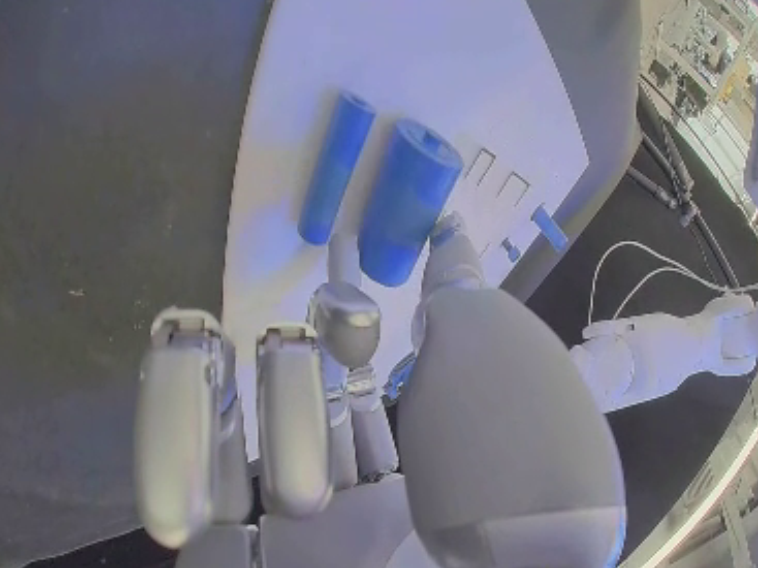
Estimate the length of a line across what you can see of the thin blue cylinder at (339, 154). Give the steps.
Real span ~ 4.8 cm
Opposite edges: (309, 240), (359, 100)
Span in the image = sqrt((359 - 309)**2 + (240 - 100)**2) = 149 px
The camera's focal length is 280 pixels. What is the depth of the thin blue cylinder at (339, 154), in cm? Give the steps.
Depth = focal length * real span / span in the image = 280 * 4.8 / 149 = 9.0 cm
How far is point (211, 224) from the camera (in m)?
0.091
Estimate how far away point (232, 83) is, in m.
0.065
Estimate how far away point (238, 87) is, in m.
0.067
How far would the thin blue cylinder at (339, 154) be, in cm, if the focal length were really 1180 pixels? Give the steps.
Depth = focal length * real span / span in the image = 1180 * 4.8 / 149 = 38.0 cm
